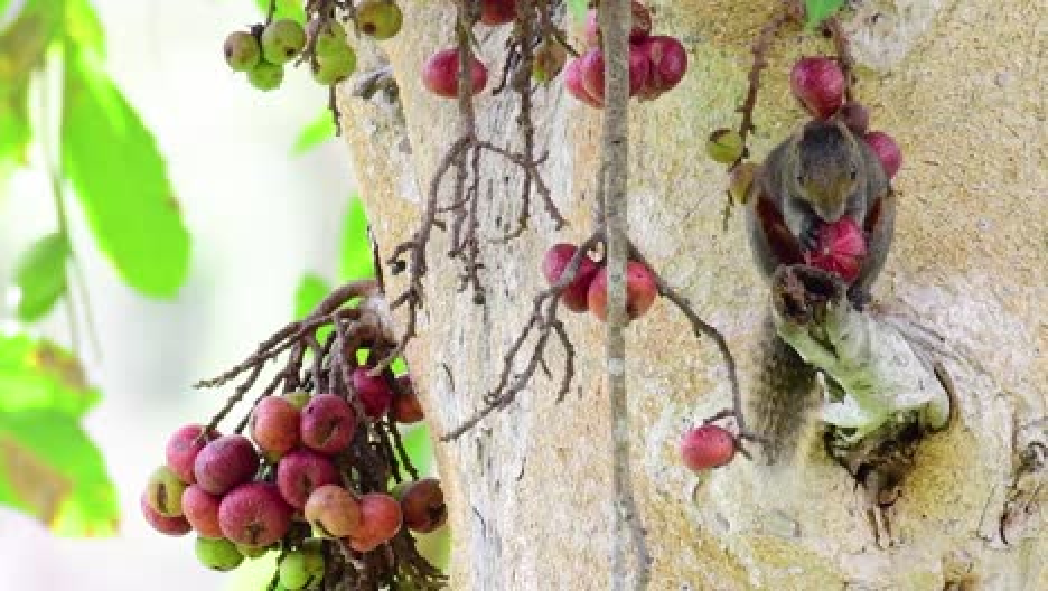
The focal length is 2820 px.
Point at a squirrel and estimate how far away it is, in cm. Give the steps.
Position in the image: (791, 231)
Edge pixels: (769, 460), (836, 119)
Size in pixels = √((836 − 769)² + (460 − 119)²) = 348 px
Actual size ≈ 16.6 cm
Depth = focal length × actual size / size in pixels = 2820 × 16.6 / 348 = 134.5 cm
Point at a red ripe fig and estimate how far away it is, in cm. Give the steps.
Position in the image: (254, 516)
Edge pixels: (220, 513), (289, 518)
Size in pixels = √((289 − 220)² + (518 − 513)²) = 69 px
Actual size ≈ 3.7 cm
Depth = focal length × actual size / size in pixels = 2820 × 3.7 / 69 = 151.2 cm
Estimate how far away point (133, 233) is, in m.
1.939
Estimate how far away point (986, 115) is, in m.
1.459
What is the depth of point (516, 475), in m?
1.502
